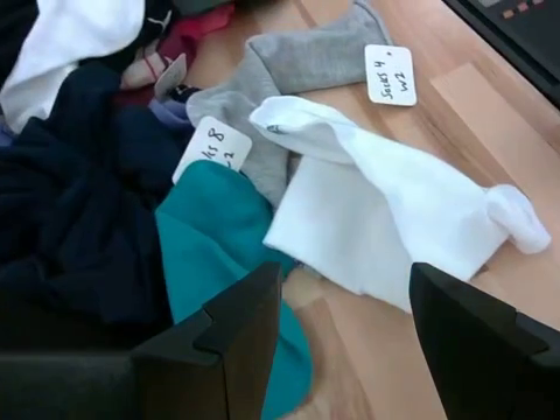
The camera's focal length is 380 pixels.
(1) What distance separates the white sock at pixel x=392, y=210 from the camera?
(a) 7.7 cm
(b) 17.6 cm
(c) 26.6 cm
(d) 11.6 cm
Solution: (b) 17.6 cm
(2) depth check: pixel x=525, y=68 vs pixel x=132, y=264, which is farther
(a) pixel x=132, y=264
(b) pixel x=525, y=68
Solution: (b) pixel x=525, y=68
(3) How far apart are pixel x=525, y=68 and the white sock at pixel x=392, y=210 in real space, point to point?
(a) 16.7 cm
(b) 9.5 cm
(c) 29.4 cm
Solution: (a) 16.7 cm
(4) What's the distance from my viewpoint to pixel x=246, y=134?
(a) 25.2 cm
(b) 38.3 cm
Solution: (a) 25.2 cm
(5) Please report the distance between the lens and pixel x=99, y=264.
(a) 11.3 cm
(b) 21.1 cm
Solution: (b) 21.1 cm
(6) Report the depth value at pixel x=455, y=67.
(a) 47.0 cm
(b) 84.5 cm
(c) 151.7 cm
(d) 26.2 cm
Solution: (d) 26.2 cm
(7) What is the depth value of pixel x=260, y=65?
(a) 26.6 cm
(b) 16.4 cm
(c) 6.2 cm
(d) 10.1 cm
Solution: (a) 26.6 cm
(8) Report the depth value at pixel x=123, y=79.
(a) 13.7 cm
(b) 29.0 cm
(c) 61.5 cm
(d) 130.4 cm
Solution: (b) 29.0 cm
